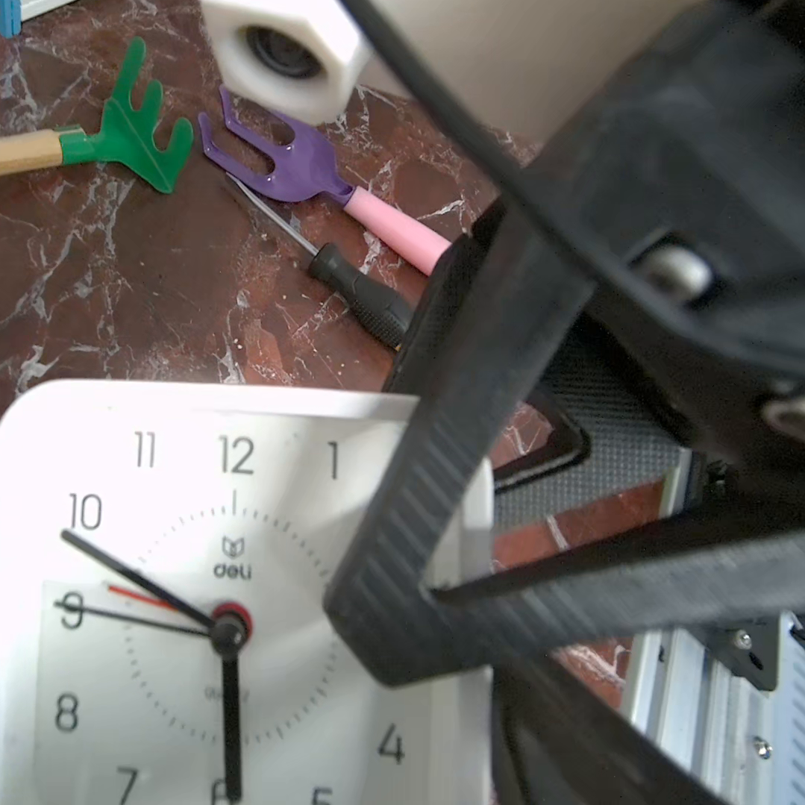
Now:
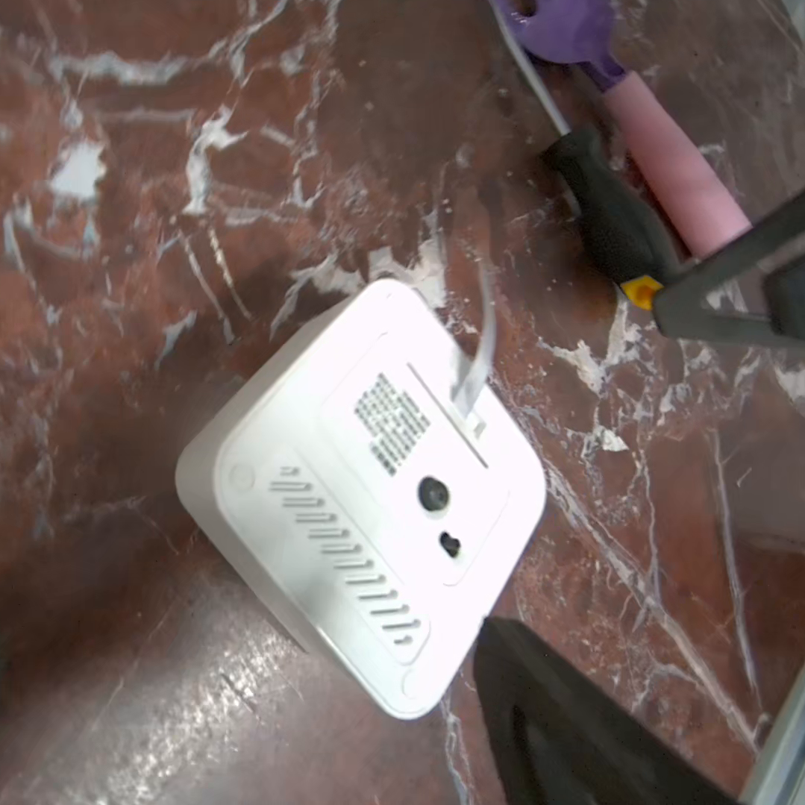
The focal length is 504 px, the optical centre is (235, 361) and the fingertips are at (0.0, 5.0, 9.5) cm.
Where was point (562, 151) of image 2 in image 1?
[320, 267]
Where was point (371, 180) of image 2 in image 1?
[170, 350]
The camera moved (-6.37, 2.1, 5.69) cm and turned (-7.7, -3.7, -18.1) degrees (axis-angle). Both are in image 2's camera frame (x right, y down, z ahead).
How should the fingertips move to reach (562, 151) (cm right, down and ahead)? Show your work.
Match in image 1: (320, 267)
Lens distortion: small
Corrected for the turn = (320, 267) rotated by (7.7, 3.7, 18.1) degrees = (394, 232)
Parallax in x = 394 - 562 = -168 px
Pixels from centre = 394 - 235 = 159 px
Depth = (focal length * move right - pixels from centre * move ahead) / parallax = (504 * (-6.37) - 159 * 5.69) / (-168) = (-3210.48 - 904.71) / (-168) = -4115.19 / (-168) = 24.5 cm
Right of the camera ≈ 15.9 cm
Down from the camera ≈ -9.6 cm
From the fingertips = (right, down, depth) - fingertips = (15.9, -9.6, 24.5) - (0.0, 5.0, 9.5) = (15.9, -14.6, 15.0) cm
Would closing now pinch that exact spot? no
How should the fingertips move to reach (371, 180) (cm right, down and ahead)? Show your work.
Match in image 1: (170, 350)
Lens distortion: small
Corrected for the turn = (170, 350) rotated by (7.7, 3.7, 18.1) degrees = (219, 268)
Parallax in x = 219 - 371 = -152 px
Pixels from centre = 219 - 235 = -16 px
Depth = (focal length * move right - pixels from centre * move ahead) / parallax = (504 * (-6.37) - (-16) * 5.69) / (-152) = (-3210.48 - (-91.04)) / (-152) = -3119.44 / (-152) = 20.5 cm
Right of the camera ≈ 5.5 cm
Down from the camera ≈ -6.9 cm
From the fingertips = (right, down, depth) - fingertips = (5.5, -6.9, 20.5) - (0.0, 5.0, 9.5) = (5.5, -11.9, 11.0) cm
Would closing now pinch that exact spot? no
